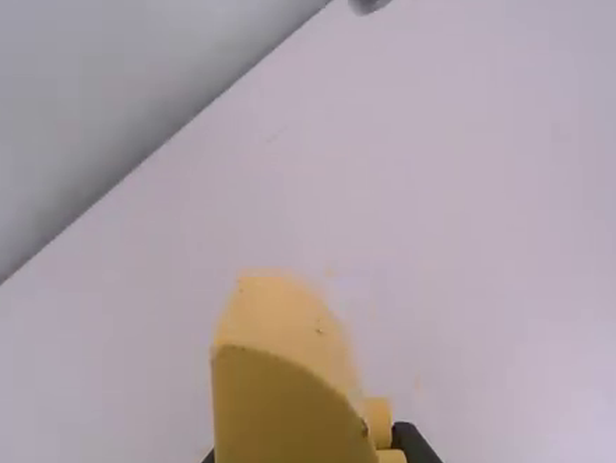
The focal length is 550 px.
Let me know the depth of the spot at (592, 393).
Roughly 23.0 cm from the viewpoint.
Find the depth of the spot at (488, 369).
Its depth is about 24.6 cm.
The spot at (509, 300) is how far from the spot at (412, 342)?
approx 5.0 cm
Tell me the distance from the camera to the spot at (412, 342).
26.0 cm, roughly.
At what distance from the camera does the spot at (396, 438) appear?
I'd estimate 8.5 cm.
